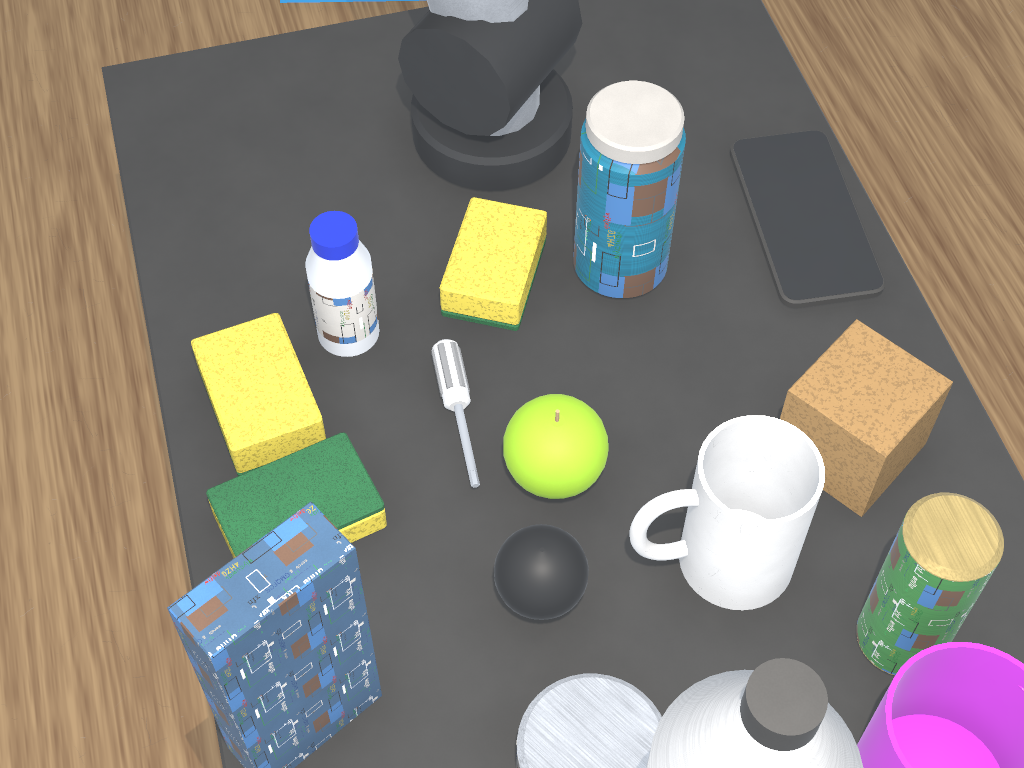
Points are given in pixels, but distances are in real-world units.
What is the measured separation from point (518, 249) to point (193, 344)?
9.00 inches

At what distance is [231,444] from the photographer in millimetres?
923

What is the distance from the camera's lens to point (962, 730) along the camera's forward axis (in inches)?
33.64

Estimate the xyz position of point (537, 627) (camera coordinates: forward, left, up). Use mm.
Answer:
(894, -15, -147)

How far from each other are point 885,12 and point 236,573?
1.75 metres

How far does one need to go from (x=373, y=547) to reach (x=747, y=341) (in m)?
0.29

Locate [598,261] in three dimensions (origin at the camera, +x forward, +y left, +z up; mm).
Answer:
(1003, -59, 83)

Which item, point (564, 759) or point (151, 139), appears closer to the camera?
point (564, 759)

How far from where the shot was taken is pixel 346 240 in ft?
3.03

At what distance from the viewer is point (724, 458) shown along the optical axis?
2.885 feet

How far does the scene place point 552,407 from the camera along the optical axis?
91.2 centimetres

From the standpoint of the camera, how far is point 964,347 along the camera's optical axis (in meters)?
1.85

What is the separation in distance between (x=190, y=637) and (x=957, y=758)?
0.44 m

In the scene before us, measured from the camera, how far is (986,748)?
0.85 meters

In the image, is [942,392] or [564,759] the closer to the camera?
[564,759]

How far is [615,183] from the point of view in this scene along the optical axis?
36.72 inches

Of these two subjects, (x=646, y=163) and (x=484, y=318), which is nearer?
(x=646, y=163)

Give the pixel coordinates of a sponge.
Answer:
(258,392)
